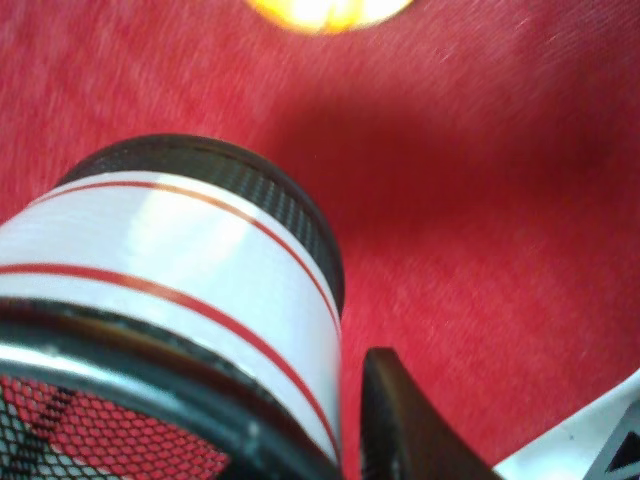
Operator: Estimate the distance from the camera to the spot at [163, 38]. Use centimeters.
Robot: 26.1 cm
Operator: Need depth of the spot at [335, 134] from the camera. Use centimeters.
Robot: 28.0 cm
Operator: Which sits in front relative to the camera, the spot at [123, 255] or the spot at [523, 231]?
Robot: the spot at [123, 255]
Operator: Could you estimate how far the spot at [131, 106] is from the camera, in centimeters?
Robot: 26.9 cm
Operator: please estimate depth for the spot at [308, 427]
Use centimeters.
Robot: 9.1 cm
Operator: Could you estimate how far the spot at [347, 138] is from the camera, in centimeters?
Robot: 28.1 cm
Operator: Can you measure the spot at [308, 427] to the spot at [123, 255], in centimeters?
Robot: 3.8 cm
